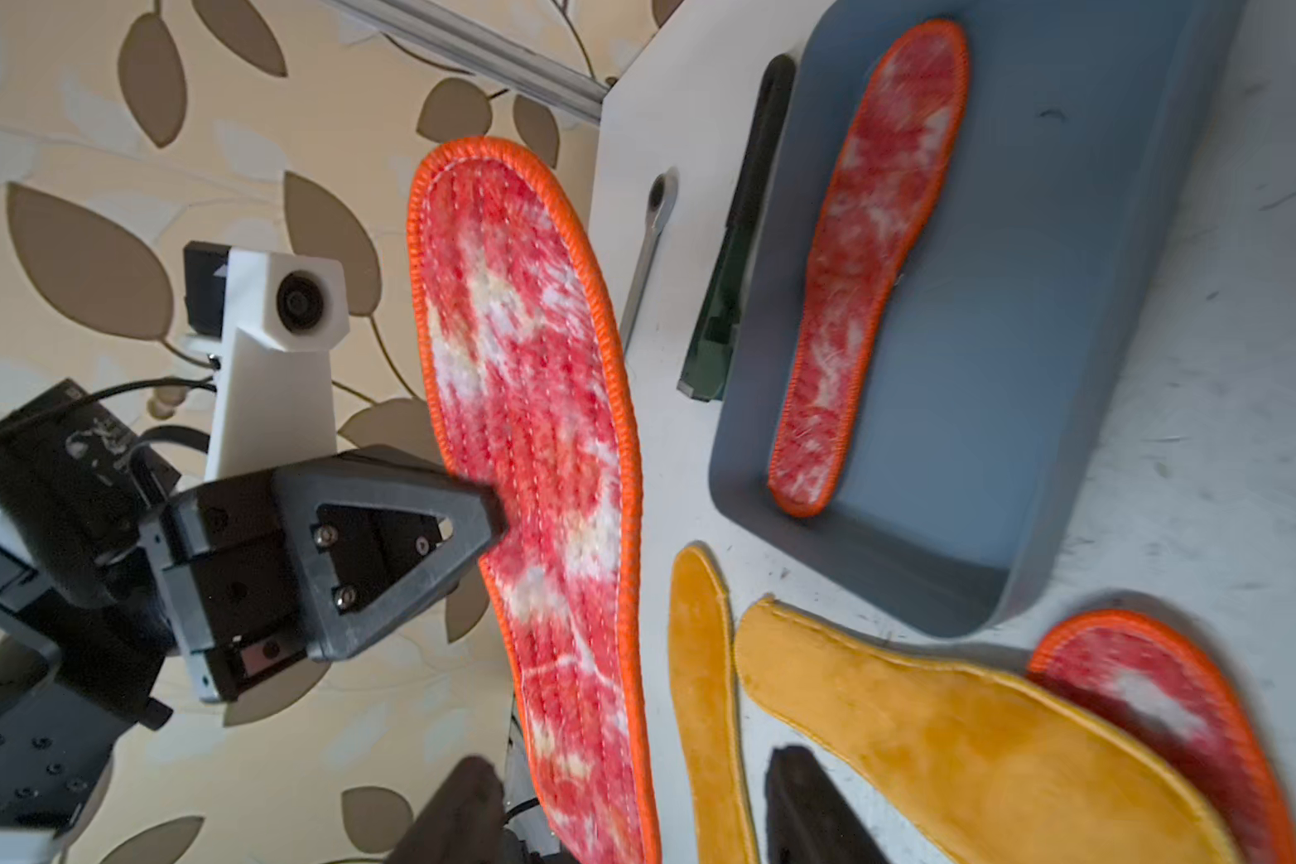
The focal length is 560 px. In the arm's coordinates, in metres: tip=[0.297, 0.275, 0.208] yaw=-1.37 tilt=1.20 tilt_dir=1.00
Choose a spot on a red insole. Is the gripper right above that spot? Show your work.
Red insole: at (893, 159)
Where the gripper would land: (1147, 712)
Error right in the image ≈ -0.056 m
Error up in the image ≈ 0.243 m
Image right, in the arm's axes = (cos(yaw), sin(yaw)) = (cos(-1.37), sin(-1.37)) = (0.199, -0.980)
Image up, in the arm's axes = (-sin(yaw), cos(yaw)) = (0.980, 0.199)
Move = error right * image right + error up * image up = -0.056 * (0.199, -0.980) + 0.243 * (0.980, 0.199) = (0.227, 0.103) m
Goal = tip + move = (0.297, 0.275) + (0.227, 0.103) = (0.524, 0.378) m
Length of the move = sqrt(0.227^2 + 0.103^2) = 0.249 m
Lined up (within 0.02 m)? 0.249 >= 0.02, so no
